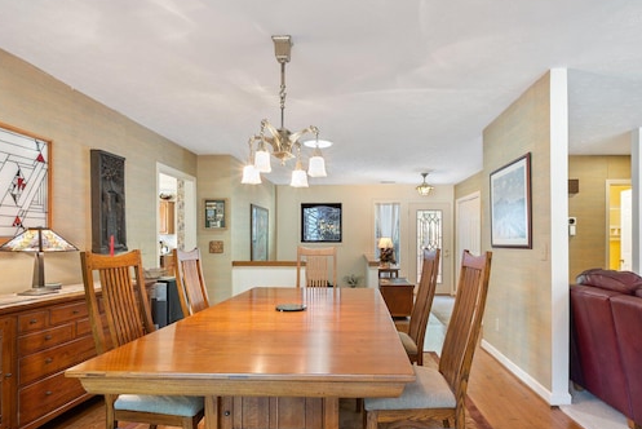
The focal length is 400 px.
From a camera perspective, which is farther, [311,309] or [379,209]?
[379,209]

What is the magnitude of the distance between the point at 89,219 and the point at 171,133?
4.89 ft

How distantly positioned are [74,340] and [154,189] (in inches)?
84.0

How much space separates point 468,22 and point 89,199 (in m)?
3.08

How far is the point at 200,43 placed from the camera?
2491 millimetres

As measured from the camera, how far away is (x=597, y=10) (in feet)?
6.56

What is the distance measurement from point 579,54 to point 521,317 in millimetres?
1980

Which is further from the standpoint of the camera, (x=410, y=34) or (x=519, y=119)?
(x=519, y=119)

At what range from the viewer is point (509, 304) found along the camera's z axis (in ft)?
11.2

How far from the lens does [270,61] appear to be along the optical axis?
2.70 metres

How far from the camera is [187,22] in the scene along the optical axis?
2.27 m

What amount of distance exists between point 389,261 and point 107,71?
4.60 metres

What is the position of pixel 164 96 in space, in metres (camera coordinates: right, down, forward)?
(-1.24, -0.94, 3.39)

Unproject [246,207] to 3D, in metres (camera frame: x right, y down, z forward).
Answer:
(-1.10, -0.09, 6.13)

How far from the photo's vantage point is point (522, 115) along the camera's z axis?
124 inches

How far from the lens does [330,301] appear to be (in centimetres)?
264

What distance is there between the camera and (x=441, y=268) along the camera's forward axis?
802 centimetres

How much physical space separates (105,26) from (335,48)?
127 cm

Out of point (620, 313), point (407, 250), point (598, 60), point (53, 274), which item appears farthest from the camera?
point (407, 250)

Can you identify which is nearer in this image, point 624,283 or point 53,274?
point 624,283

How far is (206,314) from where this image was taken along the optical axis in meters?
2.19

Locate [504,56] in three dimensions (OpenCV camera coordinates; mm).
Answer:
(1176, -1005, 2511)

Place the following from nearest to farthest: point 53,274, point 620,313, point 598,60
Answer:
point 620,313
point 598,60
point 53,274
